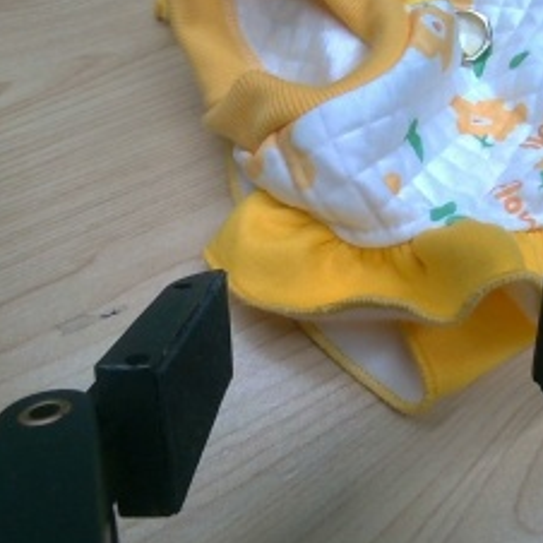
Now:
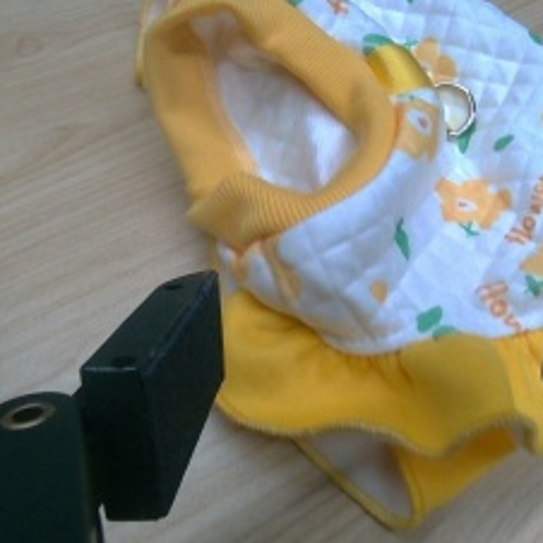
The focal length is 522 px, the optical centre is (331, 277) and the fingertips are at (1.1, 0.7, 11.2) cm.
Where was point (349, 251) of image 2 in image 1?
[362, 137]
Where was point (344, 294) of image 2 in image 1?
[357, 179]
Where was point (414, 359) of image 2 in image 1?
[426, 242]
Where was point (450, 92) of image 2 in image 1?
[467, 20]
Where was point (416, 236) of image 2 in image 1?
[430, 143]
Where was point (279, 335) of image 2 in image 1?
[294, 229]
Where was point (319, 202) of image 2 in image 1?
[333, 91]
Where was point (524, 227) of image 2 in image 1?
[540, 134]
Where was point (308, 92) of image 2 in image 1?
[324, 8]
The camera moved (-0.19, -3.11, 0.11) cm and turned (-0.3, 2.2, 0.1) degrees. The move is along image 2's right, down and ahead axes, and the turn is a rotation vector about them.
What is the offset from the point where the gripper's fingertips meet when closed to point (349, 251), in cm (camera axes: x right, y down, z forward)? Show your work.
Match in image 1: (362, 137)
Lens distortion: small
Corrected for the turn = (362, 137) rotated by (0.3, -2.2, -0.1) degrees = (342, 134)
Disparity in y = 134 - 251 = -117 px
Pixels from centre = 134 - 277 = -143 px
Depth = (focal length · move down - pixels from centre · move ahead) / disparity = (522 · (-3.11) - (-143) · 0.11) / (-117) = (-1623.42 - (-15.73)) / (-117) = -1607.69 / (-117) = 13.7 cm
Right of the camera = (x - centre x) · depth / focal length = (349 - 331) · 13.7 / 522 = 0.5 cm
Down from the camera = (y - centre y) · depth / focal length = (251 - 277) · 13.7 / 522 = -0.7 cm
Offset = (right, down, depth) - fingertips = (0.5, -0.7, 13.7) - (1.1, 0.7, 11.2) = (-0.6, -1.4, 2.5) cm
Between the fingers? no
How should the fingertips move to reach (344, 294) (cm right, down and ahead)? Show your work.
Match in image 1: (357, 179)
Lens distortion: small
Corrected for the turn = (357, 179) rotated by (0.3, -2.2, -0.1) degrees = (337, 176)
Disparity in y = 176 - 294 = -118 px
Pixels from centre = 176 - 277 = -101 px
Depth = (focal length · move down - pixels from centre · move ahead) / disparity = (522 · (-3.11) - (-101) · 0.11) / (-118) = (-1623.42 - (-11.11)) / (-118) = -1612.31 / (-118) = 13.7 cm
Right of the camera = (x - centre x) · depth / focal length = (344 - 331) · 13.7 / 522 = 0.3 cm
Down from the camera = (y - centre y) · depth / focal length = (294 - 277) · 13.7 / 522 = 0.4 cm
Offset = (right, down, depth) - fingertips = (0.3, 0.4, 13.7) - (1.1, 0.7, 11.2) = (-0.8, -0.3, 2.5) cm
Between the fingers? no
